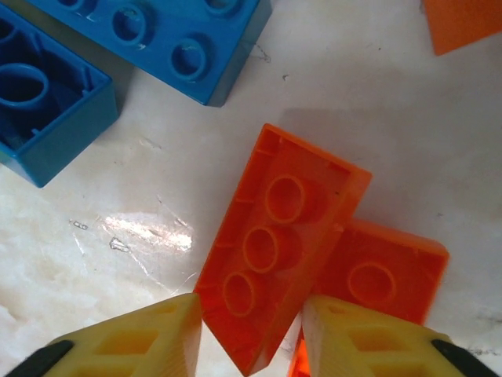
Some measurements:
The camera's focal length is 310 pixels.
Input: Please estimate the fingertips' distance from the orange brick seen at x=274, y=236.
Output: 30 mm
